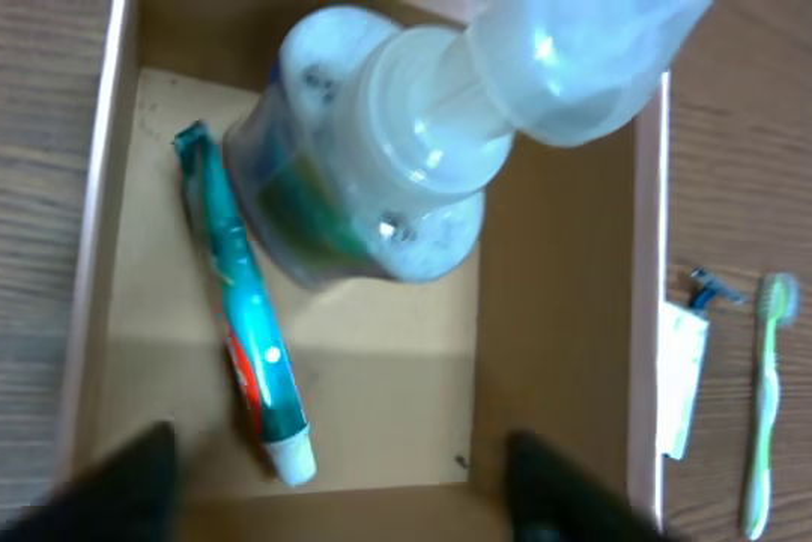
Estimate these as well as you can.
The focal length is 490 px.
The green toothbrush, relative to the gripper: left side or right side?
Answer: right
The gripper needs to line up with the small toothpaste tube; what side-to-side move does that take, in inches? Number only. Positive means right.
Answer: -1.4
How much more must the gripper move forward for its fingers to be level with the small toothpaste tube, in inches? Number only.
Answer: 3.2
